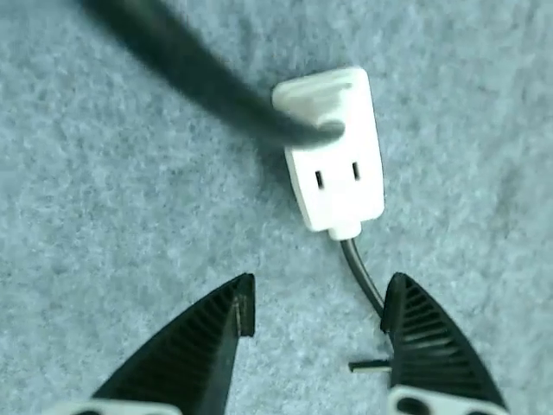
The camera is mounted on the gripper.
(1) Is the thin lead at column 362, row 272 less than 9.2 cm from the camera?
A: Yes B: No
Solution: B
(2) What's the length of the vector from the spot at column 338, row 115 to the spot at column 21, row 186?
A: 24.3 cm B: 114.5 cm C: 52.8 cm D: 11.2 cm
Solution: D
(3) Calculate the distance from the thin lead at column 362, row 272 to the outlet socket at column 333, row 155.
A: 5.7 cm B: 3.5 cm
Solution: A
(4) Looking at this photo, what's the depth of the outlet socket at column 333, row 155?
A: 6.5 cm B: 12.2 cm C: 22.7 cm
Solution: B
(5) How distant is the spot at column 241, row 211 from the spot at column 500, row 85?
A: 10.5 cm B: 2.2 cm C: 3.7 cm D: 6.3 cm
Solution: A
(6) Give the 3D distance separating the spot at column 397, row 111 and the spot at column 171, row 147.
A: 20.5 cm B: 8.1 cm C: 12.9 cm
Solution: B
